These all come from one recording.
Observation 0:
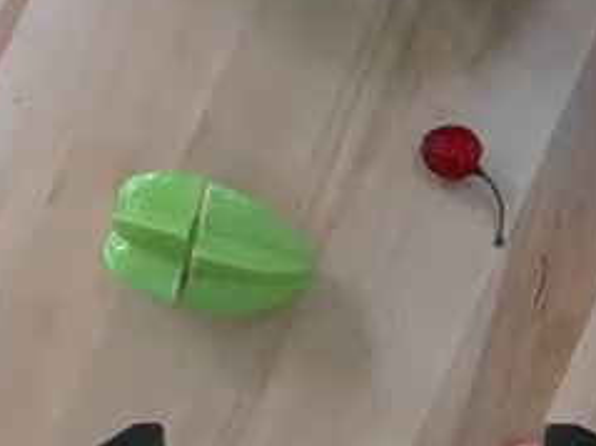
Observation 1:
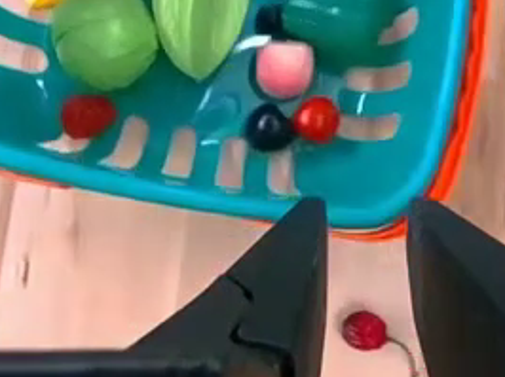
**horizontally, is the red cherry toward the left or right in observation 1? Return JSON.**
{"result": "left"}

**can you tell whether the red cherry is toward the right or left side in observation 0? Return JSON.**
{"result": "right"}

